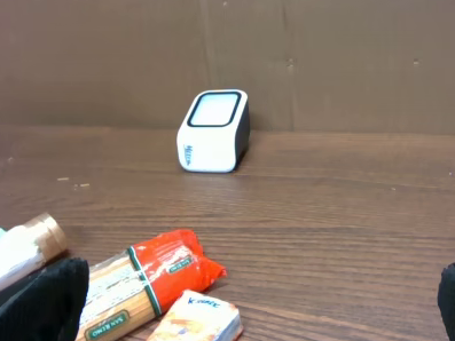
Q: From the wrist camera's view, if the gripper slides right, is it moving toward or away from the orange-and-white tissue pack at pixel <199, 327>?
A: away from
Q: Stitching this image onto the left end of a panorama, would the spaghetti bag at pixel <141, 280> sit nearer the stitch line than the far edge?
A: no
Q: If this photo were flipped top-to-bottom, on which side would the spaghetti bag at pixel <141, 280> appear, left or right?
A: left
